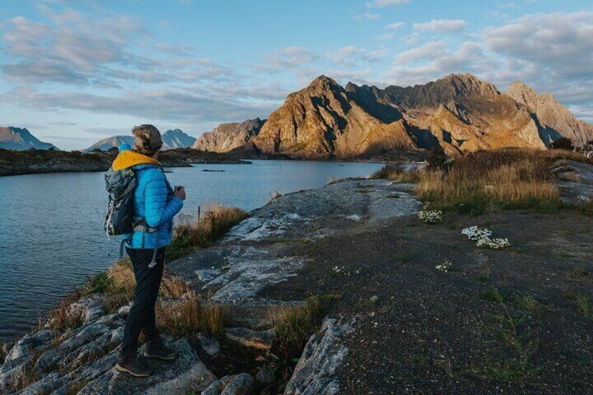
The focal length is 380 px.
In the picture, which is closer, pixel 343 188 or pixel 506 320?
pixel 506 320

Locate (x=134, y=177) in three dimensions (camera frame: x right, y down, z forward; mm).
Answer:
(-1842, -231, 4363)

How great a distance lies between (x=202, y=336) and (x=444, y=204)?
37.9 ft

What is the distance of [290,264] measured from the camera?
897cm

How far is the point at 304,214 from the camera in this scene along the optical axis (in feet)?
53.5

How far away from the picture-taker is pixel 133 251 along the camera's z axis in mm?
4578

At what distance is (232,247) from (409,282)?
6.34 m

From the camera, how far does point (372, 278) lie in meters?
6.94

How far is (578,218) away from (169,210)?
1252 centimetres

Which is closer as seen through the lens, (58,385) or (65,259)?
(58,385)

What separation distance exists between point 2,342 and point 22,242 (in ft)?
37.0

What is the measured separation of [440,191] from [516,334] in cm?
1288

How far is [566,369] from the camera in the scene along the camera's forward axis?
419cm

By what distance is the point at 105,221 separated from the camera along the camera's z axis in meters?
4.79

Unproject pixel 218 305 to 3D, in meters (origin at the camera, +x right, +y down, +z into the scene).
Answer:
(-1.26, 1.74, 6.21)

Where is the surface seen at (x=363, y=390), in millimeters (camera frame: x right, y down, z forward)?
(685, 1959, 3891)

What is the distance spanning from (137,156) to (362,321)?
358 centimetres

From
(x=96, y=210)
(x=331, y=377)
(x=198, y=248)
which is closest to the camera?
(x=331, y=377)

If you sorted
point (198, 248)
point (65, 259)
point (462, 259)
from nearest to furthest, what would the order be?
point (462, 259) → point (198, 248) → point (65, 259)

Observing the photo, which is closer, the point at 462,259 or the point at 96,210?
the point at 462,259

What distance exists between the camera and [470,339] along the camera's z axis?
188 inches

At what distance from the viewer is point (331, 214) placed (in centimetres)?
1653

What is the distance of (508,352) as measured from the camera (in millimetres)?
4504
